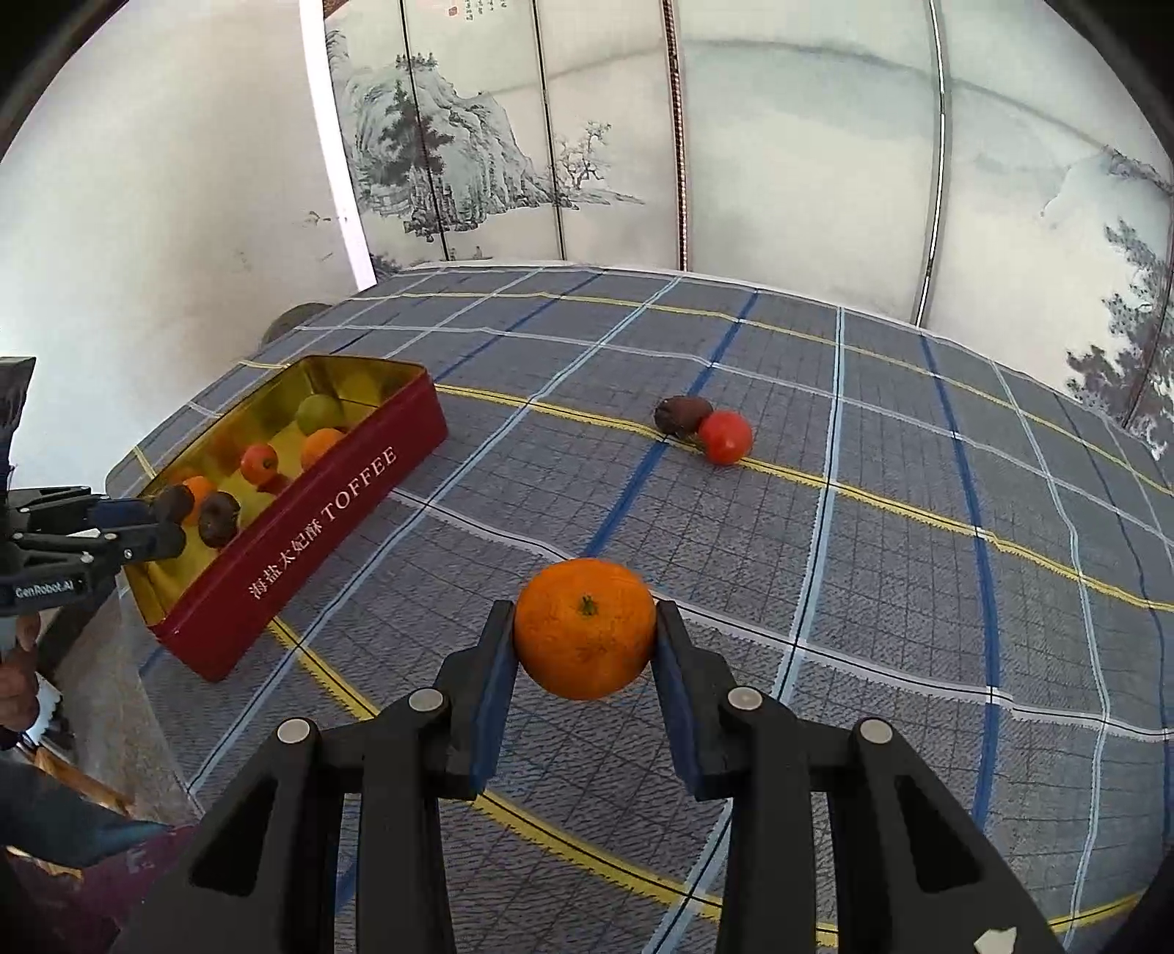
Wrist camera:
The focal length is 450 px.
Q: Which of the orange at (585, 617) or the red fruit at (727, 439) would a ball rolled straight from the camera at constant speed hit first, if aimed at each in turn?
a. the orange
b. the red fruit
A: a. the orange
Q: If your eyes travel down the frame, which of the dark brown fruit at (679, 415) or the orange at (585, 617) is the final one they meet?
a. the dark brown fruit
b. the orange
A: b. the orange
